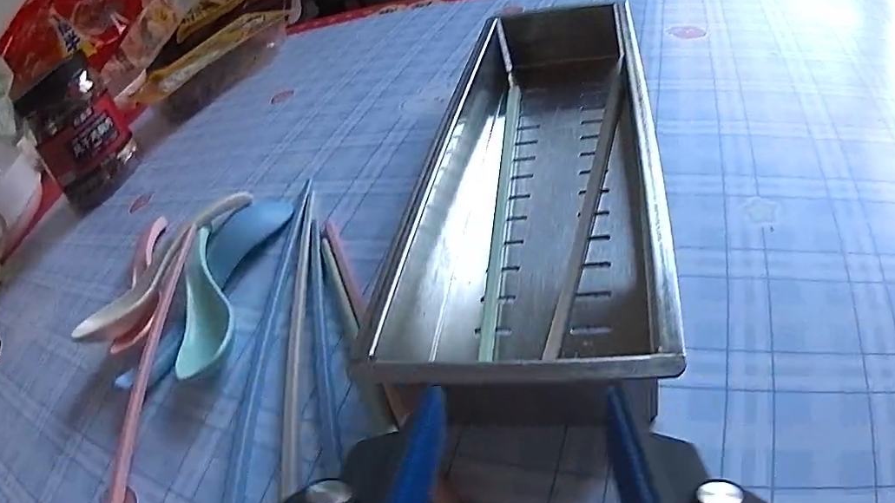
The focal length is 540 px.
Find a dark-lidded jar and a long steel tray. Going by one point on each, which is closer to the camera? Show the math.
Dark-lidded jar: pixel (88, 147), depth ≈ 36.9 cm
Long steel tray: pixel (536, 245), depth ≈ 23.3 cm
Depths: 23.3 < 36.9
Closer: long steel tray
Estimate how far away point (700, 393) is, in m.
0.167
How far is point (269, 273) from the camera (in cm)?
26.0
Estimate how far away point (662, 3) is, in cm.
41.7
